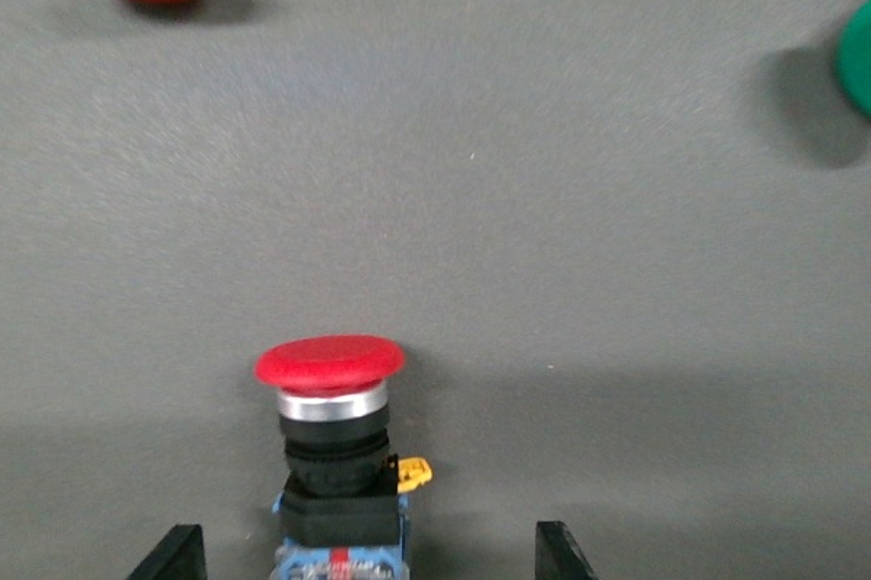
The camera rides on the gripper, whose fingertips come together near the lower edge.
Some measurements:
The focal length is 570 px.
Right now, the red-capped button seen at (333, 458) is 4.0cm from the gripper tips.
